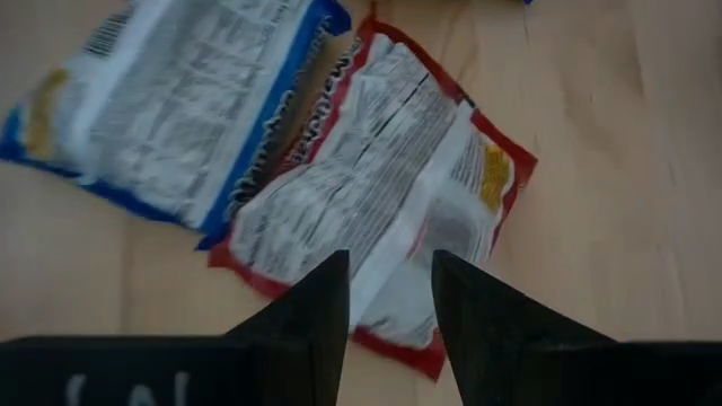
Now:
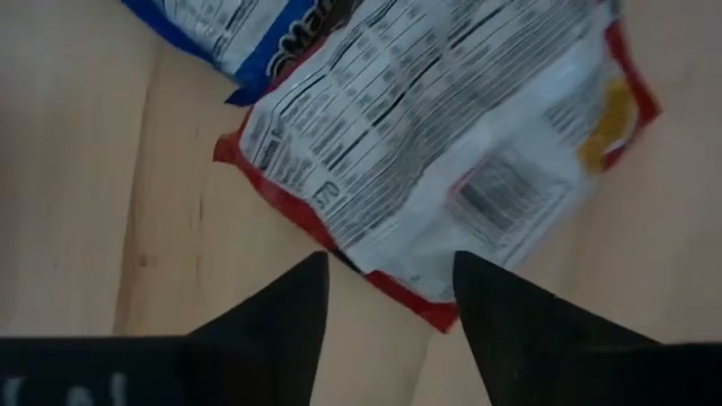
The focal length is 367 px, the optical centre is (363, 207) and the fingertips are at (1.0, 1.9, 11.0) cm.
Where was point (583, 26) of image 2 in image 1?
[451, 116]
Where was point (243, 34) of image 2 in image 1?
[201, 198]
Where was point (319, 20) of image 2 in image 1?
[259, 173]
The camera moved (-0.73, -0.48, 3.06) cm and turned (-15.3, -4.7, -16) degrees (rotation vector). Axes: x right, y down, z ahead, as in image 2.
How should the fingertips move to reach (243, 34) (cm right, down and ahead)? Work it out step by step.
Match in image 1: (201, 198)
Lens distortion: small, but the shift is too small to rely on once the turn is undone
Depth ~ 11.8 cm
Right of the camera = (x - centre x) * depth / focal length = (243 - 363) * 11.8 / 367 = -3.9 cm
Down from the camera = (y - centre y) * depth / focal length = (34 - 207) * 11.8 / 367 = -5.6 cm
Offset = (right, down, depth) - fingertips = (-3.9, -5.6, 11.8) - (1.0, 1.9, 11.0) = (-4.9, -7.5, 0.8) cm
Would the fingertips close on that exact spot? no
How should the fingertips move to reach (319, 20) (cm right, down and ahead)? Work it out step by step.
Match in image 1: (259, 173)
Lens distortion: small
With the camera's turn undone = (259, 173) rotated by (15.3, 4.7, 16) degrees = (312, 47)
Shift in y = 47 - 20 = 27 px
Pixels from centre = 47 - 207 = -160 px
Depth = (focal length * move down - pixels from centre * move ahead) / shift = (367 * (-0.48) - (-160) * 3.06) / 27 = (-176.16 - (-489.6)) / 27 = 313.44 / 27 = 11.6 cm
Right of the camera = (x - centre x) * depth / focal length = (319 - 363) * 11.6 / 367 = -1.4 cm
Down from the camera = (y - centre y) * depth / focal length = (20 - 207) * 11.6 / 367 = -5.9 cm
Offset = (right, down, depth) - fingertips = (-1.4, -5.9, 11.6) - (1.0, 1.9, 11.0) = (-2.4, -7.8, 0.6) cm
Would the fingertips close on that exact spot? no
